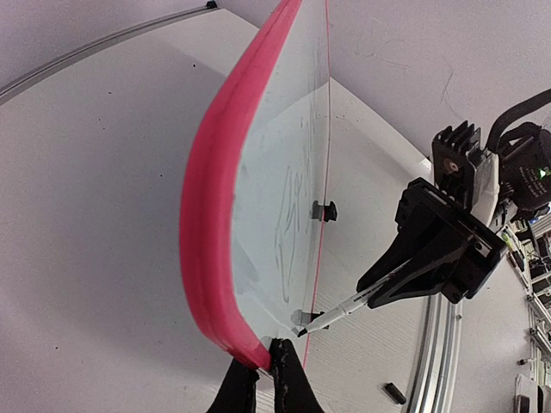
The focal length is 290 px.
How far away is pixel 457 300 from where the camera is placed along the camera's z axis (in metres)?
0.205

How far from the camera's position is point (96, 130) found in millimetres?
329

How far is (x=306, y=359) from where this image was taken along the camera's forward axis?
11.79 inches

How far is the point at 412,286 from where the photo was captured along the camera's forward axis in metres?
0.207

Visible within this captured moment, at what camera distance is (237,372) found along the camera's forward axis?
0.073m

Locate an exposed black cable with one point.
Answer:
(521, 110)

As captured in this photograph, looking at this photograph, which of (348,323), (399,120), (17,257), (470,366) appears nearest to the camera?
(17,257)

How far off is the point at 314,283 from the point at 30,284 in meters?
0.325

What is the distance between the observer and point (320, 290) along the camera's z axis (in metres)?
0.355

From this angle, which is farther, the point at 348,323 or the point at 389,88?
the point at 389,88

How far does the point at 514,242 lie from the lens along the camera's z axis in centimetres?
74.0

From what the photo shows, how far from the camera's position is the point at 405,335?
37.4 cm

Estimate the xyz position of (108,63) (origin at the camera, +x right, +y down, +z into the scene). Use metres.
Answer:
(-0.264, -0.228, 0.397)

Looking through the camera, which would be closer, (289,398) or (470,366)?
(289,398)

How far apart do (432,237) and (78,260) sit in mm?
324

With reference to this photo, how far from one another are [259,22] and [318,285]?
0.686 meters

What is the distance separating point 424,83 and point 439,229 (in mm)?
576

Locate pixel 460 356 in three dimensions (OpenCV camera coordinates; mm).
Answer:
(344, 279, 395)
